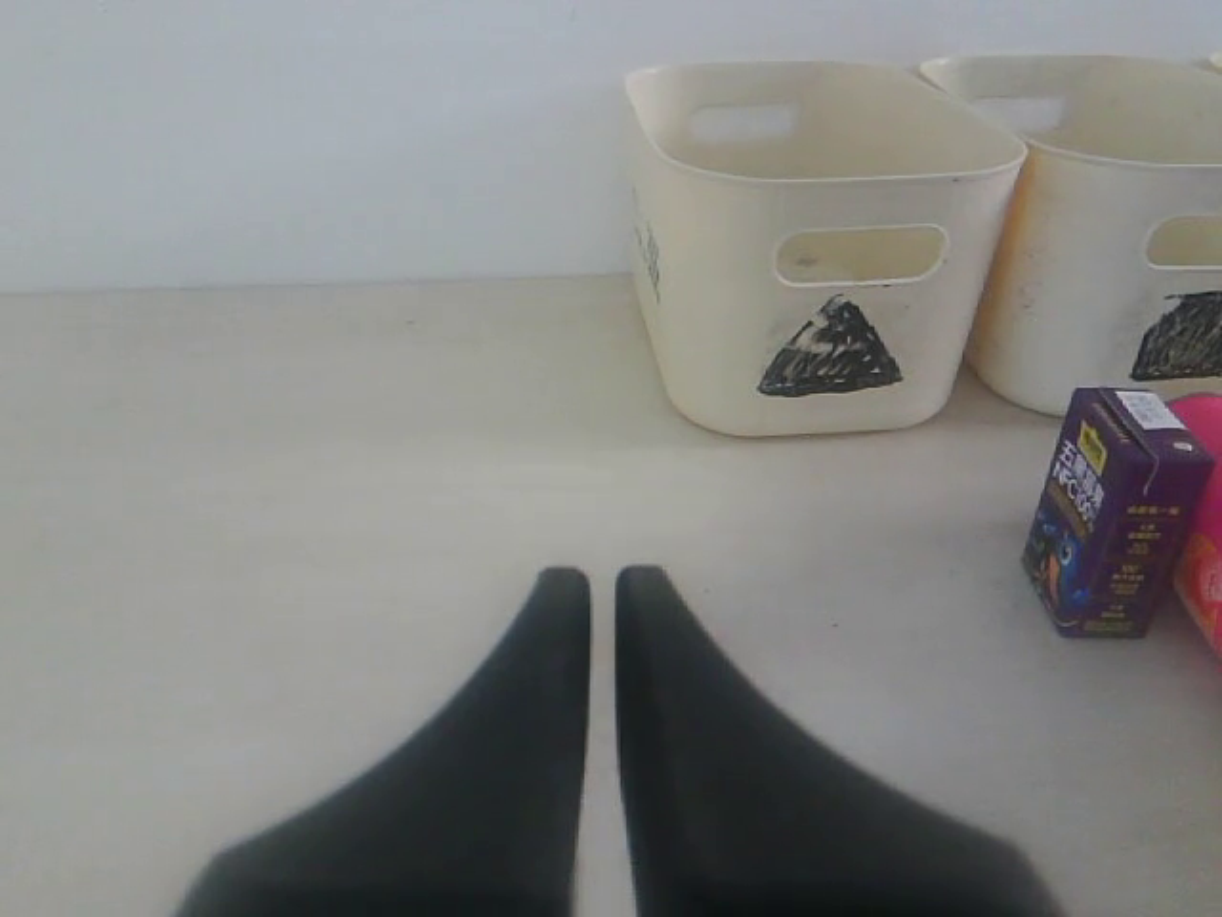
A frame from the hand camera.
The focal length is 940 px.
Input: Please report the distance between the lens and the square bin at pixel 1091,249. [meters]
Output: It's 0.457 meters away.
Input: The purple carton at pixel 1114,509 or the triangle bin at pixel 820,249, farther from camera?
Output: The triangle bin is further.
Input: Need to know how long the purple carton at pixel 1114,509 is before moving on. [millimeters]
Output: Estimated 98 millimeters.
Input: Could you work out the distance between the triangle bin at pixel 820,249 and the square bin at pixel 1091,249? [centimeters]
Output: 12.7 centimeters
